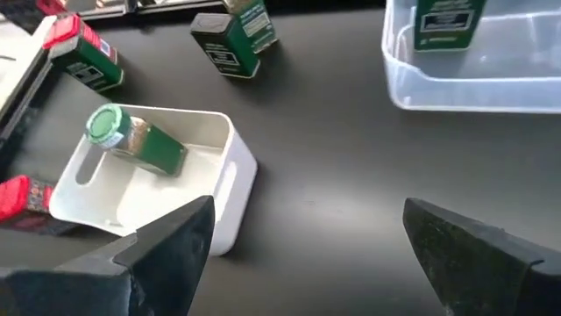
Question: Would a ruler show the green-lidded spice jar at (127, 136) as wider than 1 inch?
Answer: yes

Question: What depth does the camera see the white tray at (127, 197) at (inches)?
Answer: 14.8 inches

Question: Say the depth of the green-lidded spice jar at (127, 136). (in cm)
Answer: 28.3 centimetres

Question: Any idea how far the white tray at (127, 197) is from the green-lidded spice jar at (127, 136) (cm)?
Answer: 12.9 centimetres

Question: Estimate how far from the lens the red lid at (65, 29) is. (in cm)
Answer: 44.6 centimetres

